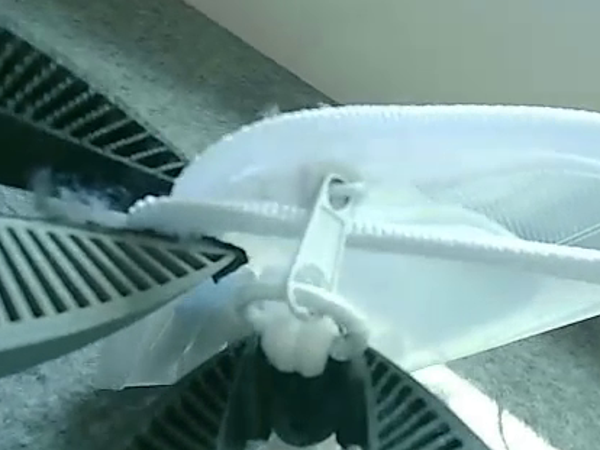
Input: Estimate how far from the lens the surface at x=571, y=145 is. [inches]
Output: 5.2 inches.
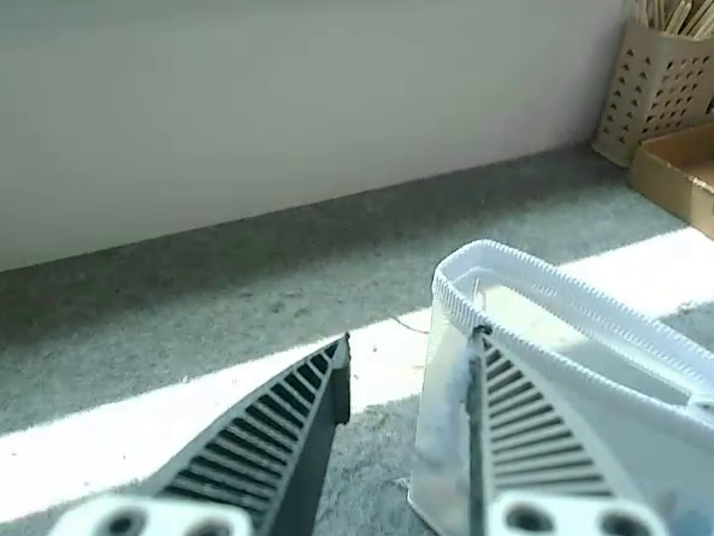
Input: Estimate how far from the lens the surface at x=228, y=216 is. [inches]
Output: 21.8 inches.
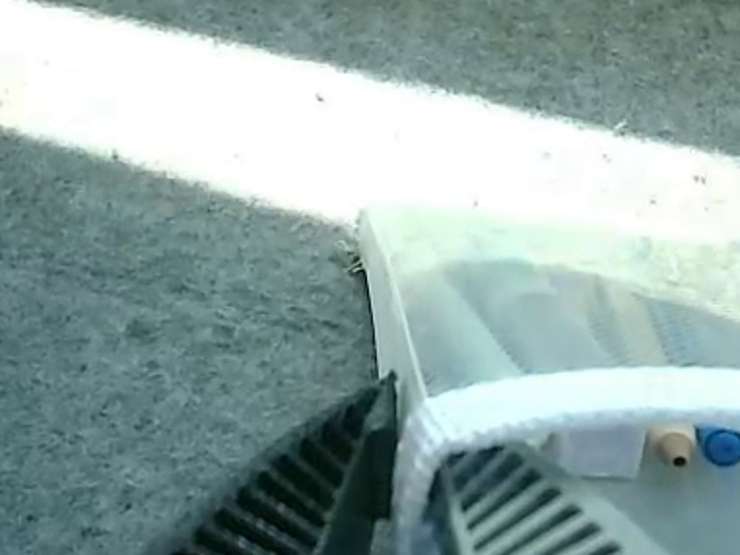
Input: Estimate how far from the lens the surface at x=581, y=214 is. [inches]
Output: 12.4 inches.
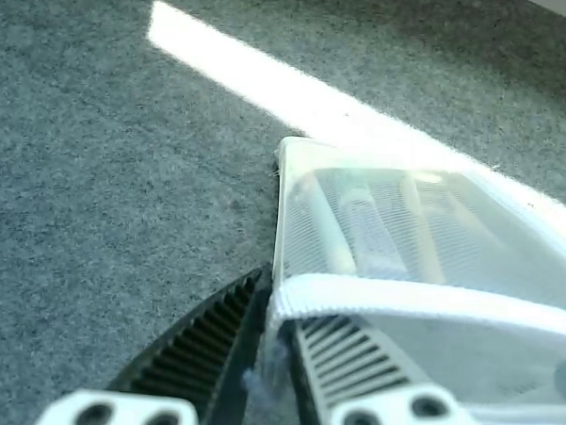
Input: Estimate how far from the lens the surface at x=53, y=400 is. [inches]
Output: 9.1 inches.
